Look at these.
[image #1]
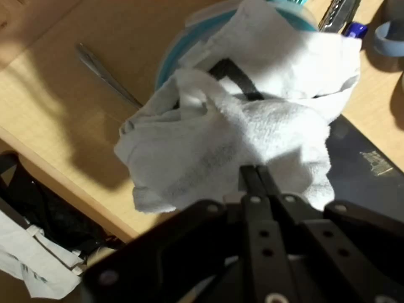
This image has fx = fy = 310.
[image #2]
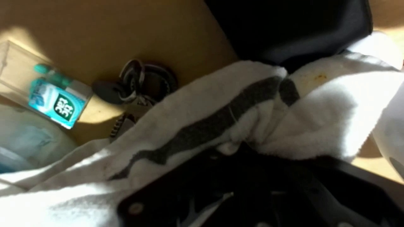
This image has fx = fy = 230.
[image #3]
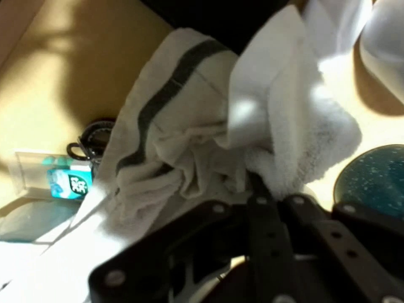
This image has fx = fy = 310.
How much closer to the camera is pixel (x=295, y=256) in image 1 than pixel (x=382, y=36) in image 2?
7.0 cm.
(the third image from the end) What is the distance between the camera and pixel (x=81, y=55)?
32.5 cm.
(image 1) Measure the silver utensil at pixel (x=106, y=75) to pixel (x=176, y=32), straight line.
9.1 cm.
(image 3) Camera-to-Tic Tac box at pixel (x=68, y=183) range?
29.1 cm.
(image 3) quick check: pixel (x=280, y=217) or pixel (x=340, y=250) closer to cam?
Pixel (x=340, y=250).
